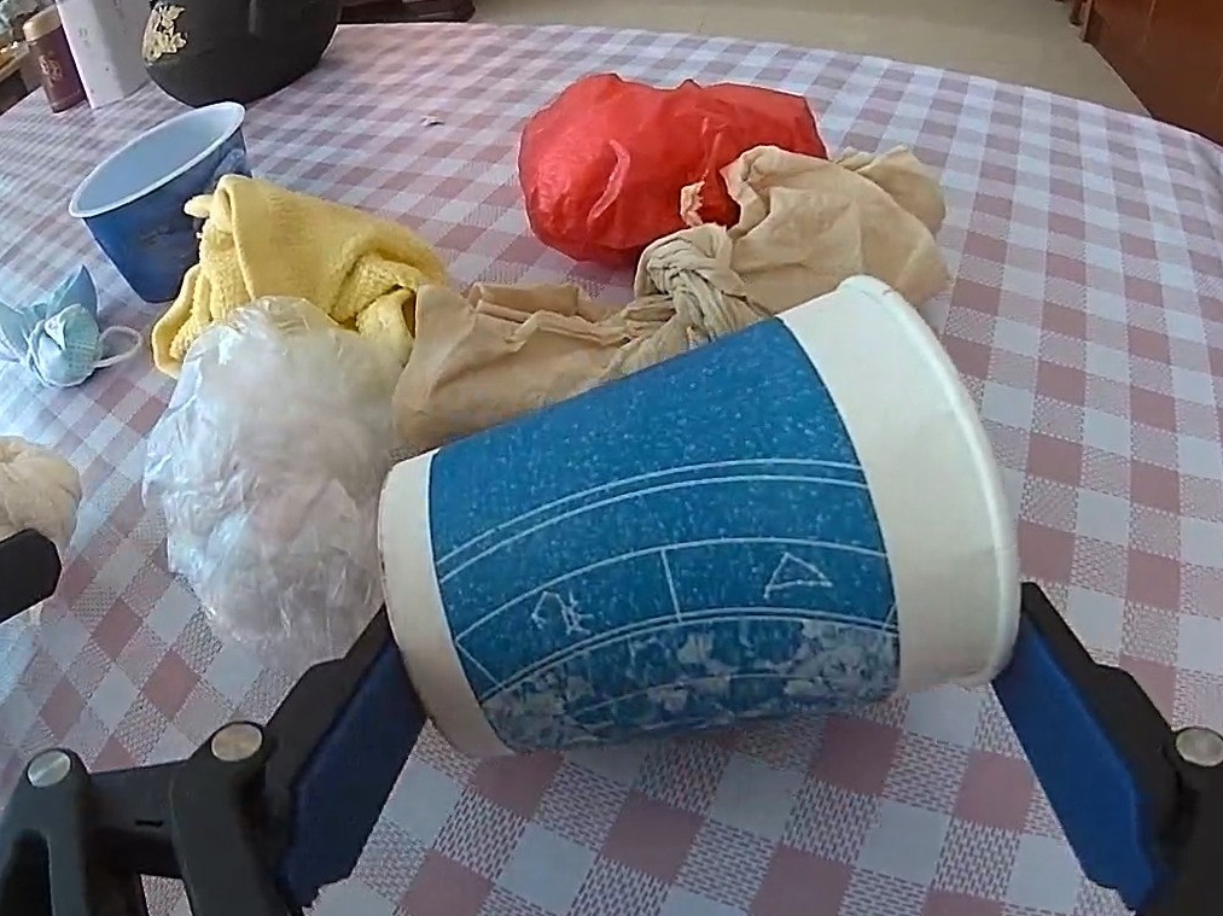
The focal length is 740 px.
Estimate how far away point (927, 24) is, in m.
1.751
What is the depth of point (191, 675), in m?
0.134
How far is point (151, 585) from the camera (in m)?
0.151
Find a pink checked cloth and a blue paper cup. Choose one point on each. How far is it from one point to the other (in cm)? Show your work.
Pink checked cloth: at (851, 912), depth ≈ 10.5 cm
Blue paper cup: at (764, 525), depth ≈ 9.4 cm
Difference in the image plane ≈ 7.7 cm
Depth difference = 10.5 − 9.4 = 1.1 cm
Total distance = √(difference in the image plane² + depth difference²) = √(7.7² + 1.1²) = 7.8 cm
